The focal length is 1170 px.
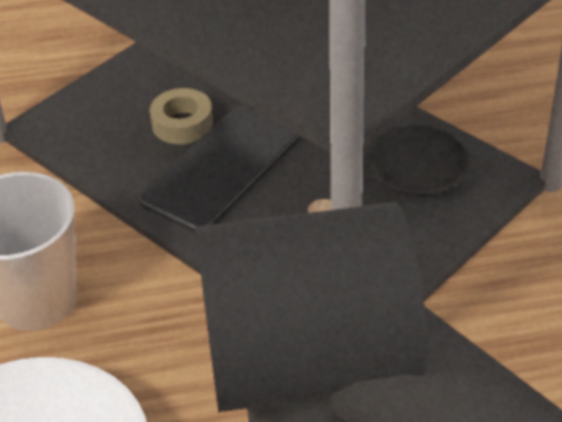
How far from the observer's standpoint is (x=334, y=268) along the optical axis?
451 mm

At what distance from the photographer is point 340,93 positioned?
0.67m

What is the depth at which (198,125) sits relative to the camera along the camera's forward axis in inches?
41.04

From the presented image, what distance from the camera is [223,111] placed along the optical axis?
1.08 meters

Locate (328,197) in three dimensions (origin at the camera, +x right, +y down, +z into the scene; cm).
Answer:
(4.0, -1.2, 99.3)

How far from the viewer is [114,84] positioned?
1114 mm

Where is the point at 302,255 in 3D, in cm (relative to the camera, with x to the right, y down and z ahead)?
(0.8, 1.7, 45.3)

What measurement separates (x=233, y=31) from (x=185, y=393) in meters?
0.27

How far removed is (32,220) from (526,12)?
407mm

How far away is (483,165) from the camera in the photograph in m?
1.01

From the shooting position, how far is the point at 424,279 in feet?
3.03

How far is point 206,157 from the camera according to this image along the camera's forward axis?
1.02 m

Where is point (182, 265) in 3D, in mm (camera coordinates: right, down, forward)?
(-81, 45, 956)

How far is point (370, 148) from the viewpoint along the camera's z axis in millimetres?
1005
